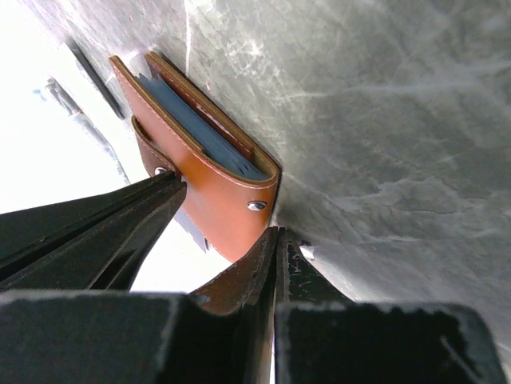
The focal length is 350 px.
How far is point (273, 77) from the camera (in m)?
0.086
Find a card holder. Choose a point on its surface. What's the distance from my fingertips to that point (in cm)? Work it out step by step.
Where the fingertips would meet: pixel (279, 234), depth ~ 14.9 cm
Card holder: pixel (227, 206), depth ~ 13.7 cm
Ahead = object depth - fingertip depth = 13.7 - 14.9 = -1.2 cm
Right of the fingertips ~ -2.0 cm
Down from the fingertips ~ -1.3 cm
Distance = sqrt(ahead**2 + right**2 + down**2) = sqrt((-1.2)**2 + (-2.0)**2 + (-1.3)**2) = 2.7 cm
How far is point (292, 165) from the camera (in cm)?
10.8
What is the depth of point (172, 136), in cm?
11.9
